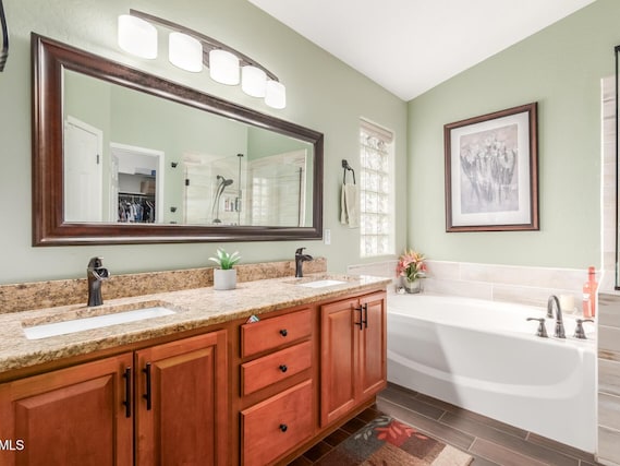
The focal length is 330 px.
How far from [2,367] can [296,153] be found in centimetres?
204

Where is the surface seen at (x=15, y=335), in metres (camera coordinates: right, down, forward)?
(-0.88, 0.31, 0.96)

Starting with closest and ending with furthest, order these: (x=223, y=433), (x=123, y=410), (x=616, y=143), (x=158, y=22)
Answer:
1. (x=123, y=410)
2. (x=223, y=433)
3. (x=158, y=22)
4. (x=616, y=143)

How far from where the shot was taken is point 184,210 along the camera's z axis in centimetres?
179

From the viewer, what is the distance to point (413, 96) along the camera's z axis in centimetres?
367

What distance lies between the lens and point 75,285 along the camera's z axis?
1379mm

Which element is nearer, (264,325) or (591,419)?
(264,325)

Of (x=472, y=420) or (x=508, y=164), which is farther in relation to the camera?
(x=508, y=164)

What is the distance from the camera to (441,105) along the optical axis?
11.5ft

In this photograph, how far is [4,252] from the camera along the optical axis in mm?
1263

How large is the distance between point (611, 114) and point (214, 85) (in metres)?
2.49

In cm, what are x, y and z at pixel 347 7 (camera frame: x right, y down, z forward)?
(25, -154, 229)

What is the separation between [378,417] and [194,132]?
2.08 meters

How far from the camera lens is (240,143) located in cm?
209

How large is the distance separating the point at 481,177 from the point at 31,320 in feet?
11.3

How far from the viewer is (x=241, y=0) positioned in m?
2.12

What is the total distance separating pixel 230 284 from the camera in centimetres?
178

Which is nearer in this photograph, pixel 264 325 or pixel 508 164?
pixel 264 325

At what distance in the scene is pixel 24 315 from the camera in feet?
3.90

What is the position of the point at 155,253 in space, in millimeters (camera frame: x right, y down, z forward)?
(-803, 107, 1691)

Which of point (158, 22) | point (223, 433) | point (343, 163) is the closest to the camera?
point (223, 433)

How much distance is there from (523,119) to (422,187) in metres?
1.06

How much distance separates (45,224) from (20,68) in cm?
63
